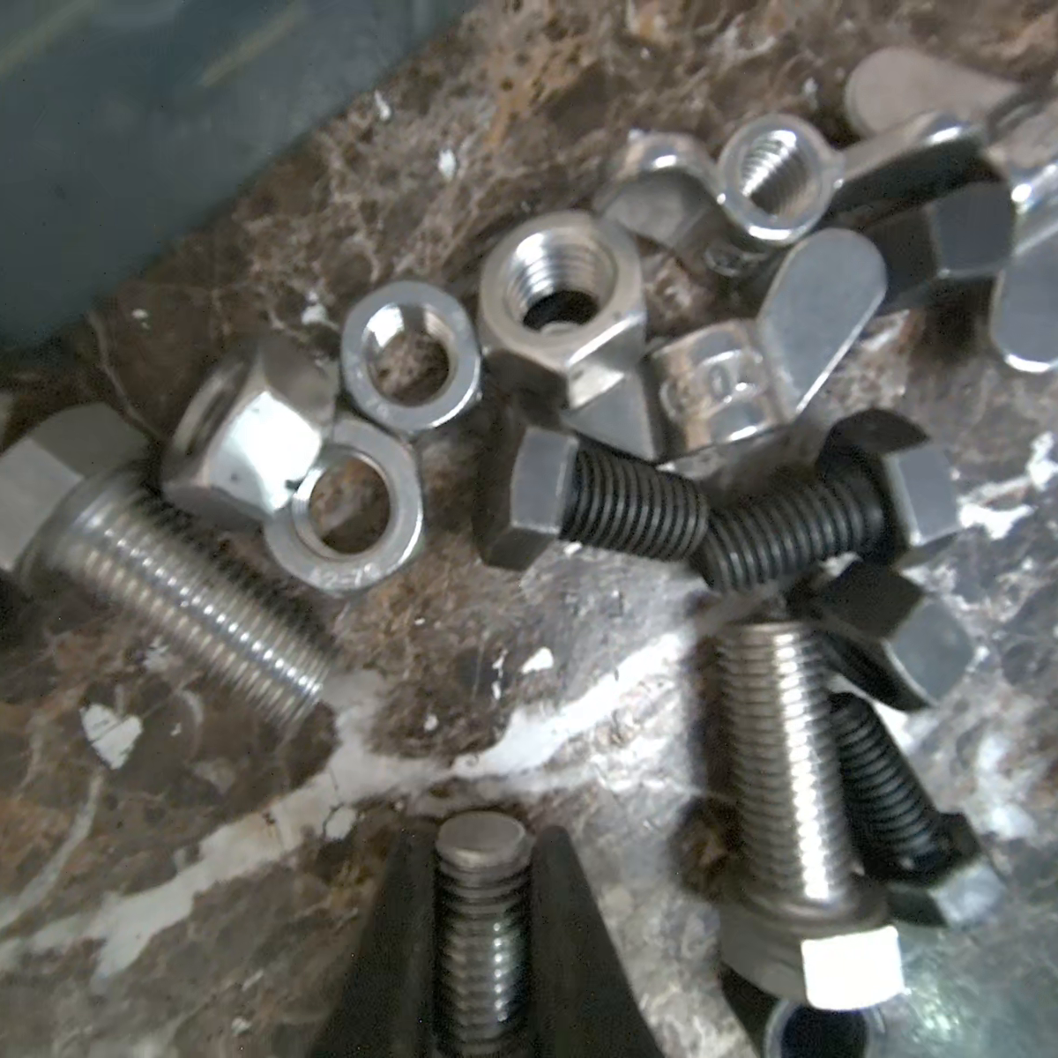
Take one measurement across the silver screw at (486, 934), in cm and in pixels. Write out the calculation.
Actual size ≈ 1.0 cm
Edges: (439, 934), (525, 934)
Size in the image = 525 − 439 = 86 px
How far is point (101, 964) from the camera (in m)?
0.098
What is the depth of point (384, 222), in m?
0.099
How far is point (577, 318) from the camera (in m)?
0.096
